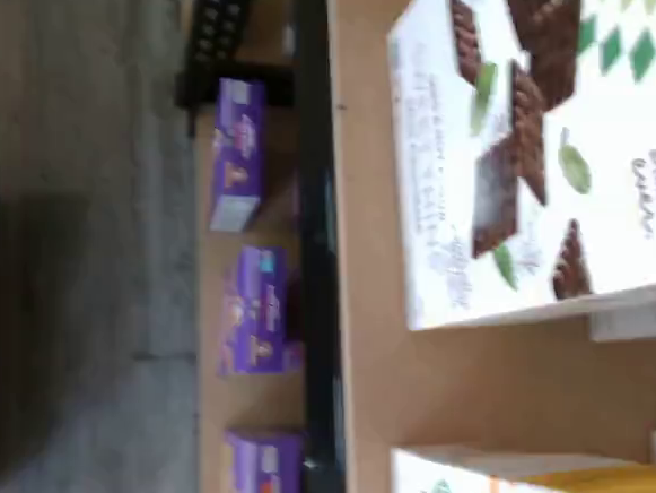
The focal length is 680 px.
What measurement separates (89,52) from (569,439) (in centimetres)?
94.0

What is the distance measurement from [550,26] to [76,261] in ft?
2.881

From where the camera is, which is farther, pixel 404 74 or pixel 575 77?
pixel 404 74

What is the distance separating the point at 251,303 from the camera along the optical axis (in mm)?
737

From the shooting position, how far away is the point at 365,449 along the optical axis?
28.5cm

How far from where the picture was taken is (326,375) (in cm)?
32.5

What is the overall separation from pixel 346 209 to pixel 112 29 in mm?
875

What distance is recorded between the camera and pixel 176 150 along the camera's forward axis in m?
1.037

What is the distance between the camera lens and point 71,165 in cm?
99.2

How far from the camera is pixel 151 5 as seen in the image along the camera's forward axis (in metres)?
1.077

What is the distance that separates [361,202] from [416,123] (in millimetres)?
43

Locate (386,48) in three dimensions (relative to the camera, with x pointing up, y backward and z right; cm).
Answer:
(9.5, -32.7, 2.8)

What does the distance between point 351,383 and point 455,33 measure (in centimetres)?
14.7

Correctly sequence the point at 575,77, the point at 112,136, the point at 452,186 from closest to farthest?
the point at 575,77
the point at 452,186
the point at 112,136

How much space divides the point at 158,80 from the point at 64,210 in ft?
0.799

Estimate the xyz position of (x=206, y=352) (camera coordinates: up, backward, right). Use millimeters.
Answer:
(-143, -924, -165)

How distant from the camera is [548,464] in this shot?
21.8 centimetres

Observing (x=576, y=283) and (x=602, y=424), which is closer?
(x=576, y=283)

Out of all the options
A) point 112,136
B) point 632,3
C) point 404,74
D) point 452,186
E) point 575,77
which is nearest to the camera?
point 632,3

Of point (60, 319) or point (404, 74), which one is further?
point (60, 319)

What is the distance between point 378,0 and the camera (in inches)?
13.01

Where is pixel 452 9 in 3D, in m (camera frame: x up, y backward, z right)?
(0.089, -0.258, 0.047)

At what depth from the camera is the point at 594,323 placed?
32.2 centimetres
